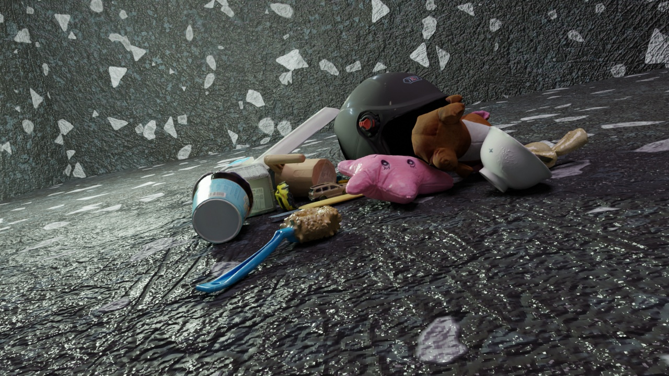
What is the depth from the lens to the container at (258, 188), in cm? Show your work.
Edge pixels: (242, 162), (270, 212)
True span across the line of sight ≈ 11.4 cm
Span in the image = sqrt((270 - 242)^2 + (212 - 162)^2) = 57 px
Focal length ≈ 480 px
Distance = focal length * true span / span in the image = 480 * 11.4 / 57 = 96.0 cm
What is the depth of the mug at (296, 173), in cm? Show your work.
Edge pixels: (274, 176), (336, 173)
True span across the line of sight ≈ 12.7 cm
Span in the image = sqrt((336 - 274)^2 + (176 - 173)^2) = 62 px
Distance = focal length * true span / span in the image = 480 * 12.7 / 62 = 98.3 cm
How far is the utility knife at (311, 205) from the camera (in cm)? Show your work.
Edge pixels: (270, 217), (361, 194)
True span across the line of sight ≈ 17.3 cm
Span in the image = sqrt((361 - 270)^2 + (217 - 194)^2) = 94 px
Distance = focal length * true span / span in the image = 480 * 17.3 / 94 = 88.3 cm
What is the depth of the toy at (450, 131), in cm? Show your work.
Edge pixels: (413, 126), (480, 161)
True span across the line of sight ≈ 13.3 cm
Span in the image = sqrt((480 - 413)^2 + (161 - 126)^2) = 76 px
Distance = focal length * true span / span in the image = 480 * 13.3 / 76 = 84.0 cm
